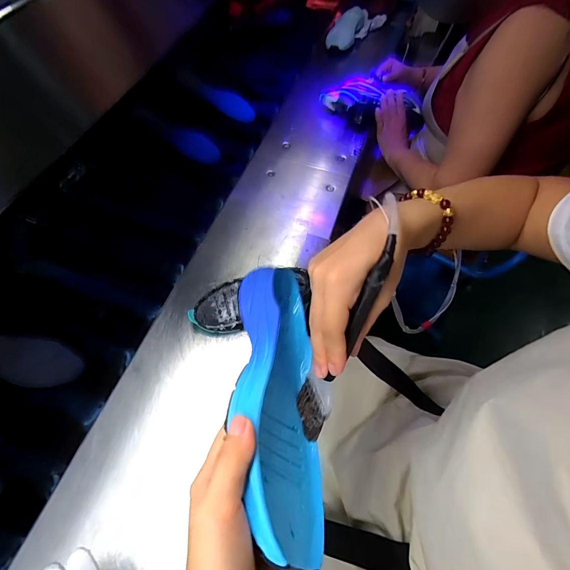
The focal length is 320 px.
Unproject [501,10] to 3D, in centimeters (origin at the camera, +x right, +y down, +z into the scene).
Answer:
(42.6, -54.1, 63.9)

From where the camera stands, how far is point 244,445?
0.610 ft

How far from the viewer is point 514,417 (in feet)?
0.693

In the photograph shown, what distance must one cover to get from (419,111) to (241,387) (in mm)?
850

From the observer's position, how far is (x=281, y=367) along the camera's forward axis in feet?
0.963

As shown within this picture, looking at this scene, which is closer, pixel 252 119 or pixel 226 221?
pixel 226 221

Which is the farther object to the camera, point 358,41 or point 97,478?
point 358,41

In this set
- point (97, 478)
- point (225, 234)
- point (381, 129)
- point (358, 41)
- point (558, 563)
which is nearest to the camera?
point (558, 563)

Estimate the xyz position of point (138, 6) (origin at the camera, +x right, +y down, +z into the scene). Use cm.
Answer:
(-32.7, -62.2, 72.6)

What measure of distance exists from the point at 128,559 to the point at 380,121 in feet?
3.186

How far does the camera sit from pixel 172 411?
49.6 centimetres

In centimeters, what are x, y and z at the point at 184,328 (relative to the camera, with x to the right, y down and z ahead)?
(-17.1, 7.4, 55.3)

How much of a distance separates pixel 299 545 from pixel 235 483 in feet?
0.212

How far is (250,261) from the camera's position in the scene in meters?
0.627

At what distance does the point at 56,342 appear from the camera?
0.560 m

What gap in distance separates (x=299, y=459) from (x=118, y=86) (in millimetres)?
918

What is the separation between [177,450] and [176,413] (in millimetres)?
51

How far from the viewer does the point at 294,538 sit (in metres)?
0.196

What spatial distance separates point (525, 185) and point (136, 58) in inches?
34.85

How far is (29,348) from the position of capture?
21.36 inches

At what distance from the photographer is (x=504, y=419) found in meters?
0.217

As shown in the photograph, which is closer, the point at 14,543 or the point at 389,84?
the point at 14,543

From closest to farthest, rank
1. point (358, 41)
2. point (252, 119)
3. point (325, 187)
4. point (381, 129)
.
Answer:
point (325, 187) → point (381, 129) → point (252, 119) → point (358, 41)
